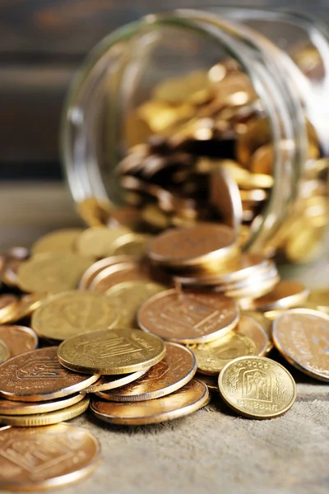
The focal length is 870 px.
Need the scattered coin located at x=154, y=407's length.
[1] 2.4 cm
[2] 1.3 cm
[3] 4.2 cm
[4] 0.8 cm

[1]

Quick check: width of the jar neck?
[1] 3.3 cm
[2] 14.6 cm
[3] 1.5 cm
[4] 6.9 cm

[4]

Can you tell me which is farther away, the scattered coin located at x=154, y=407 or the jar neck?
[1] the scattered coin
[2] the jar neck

[2]

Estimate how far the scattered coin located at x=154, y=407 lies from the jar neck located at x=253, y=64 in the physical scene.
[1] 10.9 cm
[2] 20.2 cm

[1]

